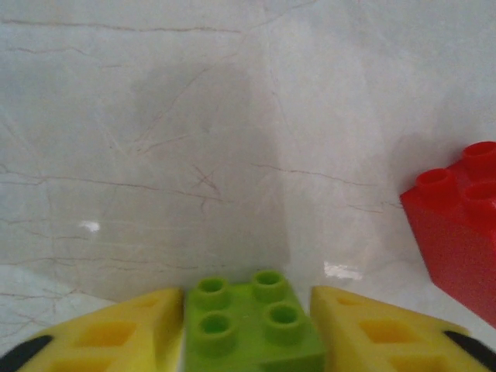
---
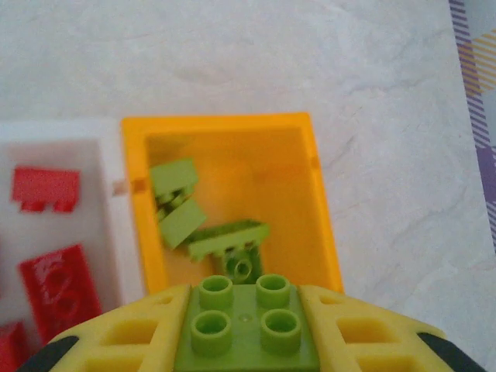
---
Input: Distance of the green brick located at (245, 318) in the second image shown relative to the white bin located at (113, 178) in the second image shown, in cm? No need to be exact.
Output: 10 cm
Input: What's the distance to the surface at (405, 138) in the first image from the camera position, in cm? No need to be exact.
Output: 9 cm
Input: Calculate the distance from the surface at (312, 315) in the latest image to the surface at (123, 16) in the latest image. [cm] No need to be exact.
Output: 25 cm
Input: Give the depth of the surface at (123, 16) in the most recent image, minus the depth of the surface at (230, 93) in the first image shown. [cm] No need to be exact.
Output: 15 cm
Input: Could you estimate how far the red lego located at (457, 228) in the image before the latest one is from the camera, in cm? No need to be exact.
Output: 8 cm
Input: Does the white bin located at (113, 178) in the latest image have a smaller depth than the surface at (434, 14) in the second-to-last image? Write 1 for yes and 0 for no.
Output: 0
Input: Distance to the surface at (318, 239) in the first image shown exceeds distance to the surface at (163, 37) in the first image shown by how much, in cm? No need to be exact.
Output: 2 cm
